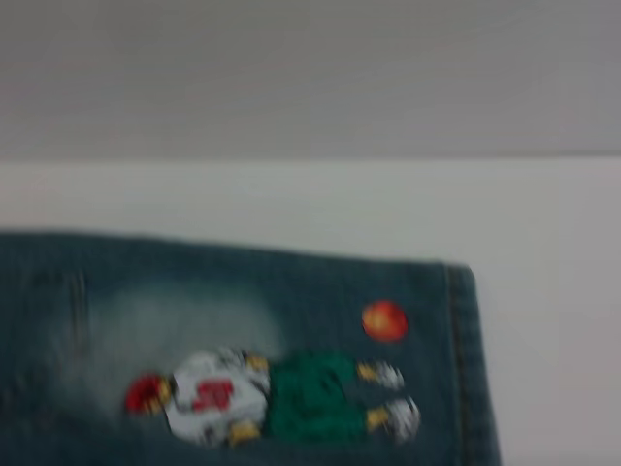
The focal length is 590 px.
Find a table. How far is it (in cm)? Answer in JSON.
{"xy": [543, 243], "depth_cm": 40.6}
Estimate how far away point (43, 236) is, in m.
0.45
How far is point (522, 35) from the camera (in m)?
0.39
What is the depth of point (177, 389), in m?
0.34
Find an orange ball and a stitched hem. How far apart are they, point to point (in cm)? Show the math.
Orange ball: pixel (385, 320), depth ≈ 36.2 cm
Stitched hem: pixel (466, 368), depth ≈ 33.5 cm
Gap in the image plane ≈ 4.8 cm
Depth gap = 36.2 - 33.5 = 2.7 cm
Total distance = sqrt(gap in the image plane^2 + depth gap^2) = sqrt(4.8^2 + 2.7^2) = 5.5 cm
